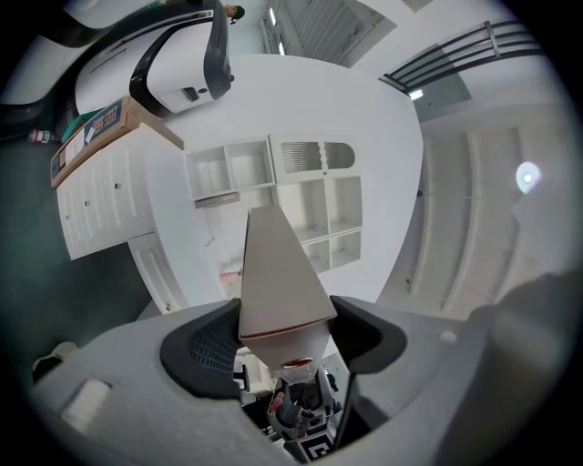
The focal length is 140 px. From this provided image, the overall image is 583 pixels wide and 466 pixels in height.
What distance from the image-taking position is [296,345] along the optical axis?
8.0cm

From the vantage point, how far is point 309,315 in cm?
7.4

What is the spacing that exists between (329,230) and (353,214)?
0.301m

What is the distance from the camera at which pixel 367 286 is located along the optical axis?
1547 millimetres

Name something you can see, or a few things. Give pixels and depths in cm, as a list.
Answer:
- box (278,283): 9.7 cm

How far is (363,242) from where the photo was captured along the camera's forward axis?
52.08 inches

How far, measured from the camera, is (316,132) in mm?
921

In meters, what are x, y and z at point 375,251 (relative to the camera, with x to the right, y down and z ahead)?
(0.983, 0.233, 1.420)

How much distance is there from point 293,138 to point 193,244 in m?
0.778

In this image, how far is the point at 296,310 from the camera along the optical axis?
3.05 inches

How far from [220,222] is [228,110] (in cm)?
79.8

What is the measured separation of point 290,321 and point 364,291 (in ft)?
6.291

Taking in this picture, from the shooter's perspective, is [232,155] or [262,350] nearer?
[262,350]

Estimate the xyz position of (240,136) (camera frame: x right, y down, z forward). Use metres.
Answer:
(-0.338, -0.640, 0.791)

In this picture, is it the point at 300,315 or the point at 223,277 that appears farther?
the point at 223,277

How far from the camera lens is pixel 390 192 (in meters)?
1.287

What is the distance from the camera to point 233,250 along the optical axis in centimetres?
99.4
